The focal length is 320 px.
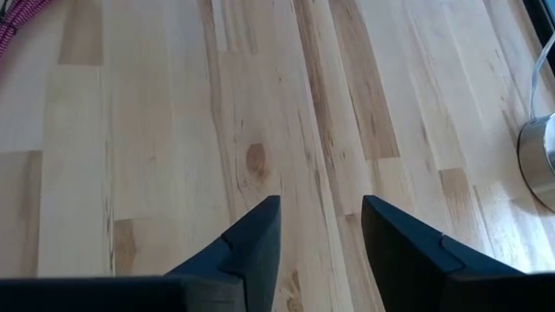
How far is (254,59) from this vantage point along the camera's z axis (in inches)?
12.10

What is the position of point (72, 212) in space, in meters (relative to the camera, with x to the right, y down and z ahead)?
(-0.144, 0.040, 0.229)

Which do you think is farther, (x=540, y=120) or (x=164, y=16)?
(x=540, y=120)

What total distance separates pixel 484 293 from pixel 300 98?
0.274m

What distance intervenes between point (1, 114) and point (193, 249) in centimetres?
16.7

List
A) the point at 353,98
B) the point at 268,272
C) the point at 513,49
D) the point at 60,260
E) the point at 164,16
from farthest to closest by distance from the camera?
the point at 513,49 → the point at 353,98 → the point at 164,16 → the point at 60,260 → the point at 268,272

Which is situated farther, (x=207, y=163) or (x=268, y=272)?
(x=207, y=163)

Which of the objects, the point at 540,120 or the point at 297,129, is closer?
the point at 297,129

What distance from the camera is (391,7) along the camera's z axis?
0.386 m

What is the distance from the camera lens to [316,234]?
0.900 feet

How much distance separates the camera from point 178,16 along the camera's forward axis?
0.298 metres

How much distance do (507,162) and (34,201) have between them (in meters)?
0.468

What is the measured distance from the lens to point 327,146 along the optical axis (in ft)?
0.990

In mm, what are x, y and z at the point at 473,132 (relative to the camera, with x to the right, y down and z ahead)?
(236, -29, 363)

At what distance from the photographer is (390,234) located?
0.260 ft

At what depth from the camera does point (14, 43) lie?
251 millimetres

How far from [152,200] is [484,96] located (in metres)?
0.402

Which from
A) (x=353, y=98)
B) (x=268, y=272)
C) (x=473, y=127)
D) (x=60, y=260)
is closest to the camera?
(x=268, y=272)

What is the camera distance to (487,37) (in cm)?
42.4

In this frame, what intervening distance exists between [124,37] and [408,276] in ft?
0.961

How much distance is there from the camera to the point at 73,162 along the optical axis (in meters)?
0.239

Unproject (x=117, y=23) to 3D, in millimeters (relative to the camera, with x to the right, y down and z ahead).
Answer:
(-138, -115, 279)

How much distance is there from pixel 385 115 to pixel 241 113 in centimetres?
15.6
